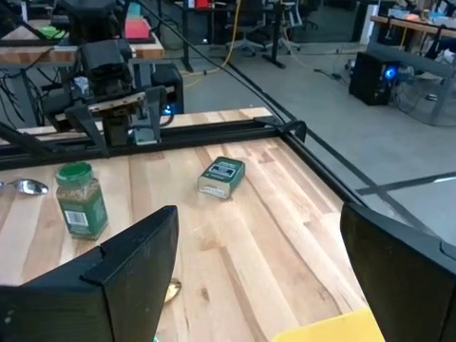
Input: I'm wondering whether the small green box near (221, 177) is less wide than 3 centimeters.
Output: No.
